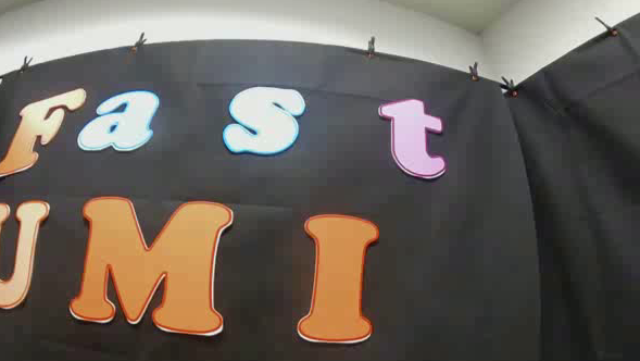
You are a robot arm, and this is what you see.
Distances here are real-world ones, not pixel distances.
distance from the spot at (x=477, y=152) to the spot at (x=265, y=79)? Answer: 65 cm
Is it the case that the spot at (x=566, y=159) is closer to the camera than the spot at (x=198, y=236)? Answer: No
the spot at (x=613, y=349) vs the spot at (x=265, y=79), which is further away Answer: The spot at (x=265, y=79)
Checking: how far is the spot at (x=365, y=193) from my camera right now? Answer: 85 cm
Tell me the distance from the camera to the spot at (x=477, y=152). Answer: 99 cm
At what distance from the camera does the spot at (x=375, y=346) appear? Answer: 66 cm
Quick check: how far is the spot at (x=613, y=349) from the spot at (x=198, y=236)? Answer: 101 cm
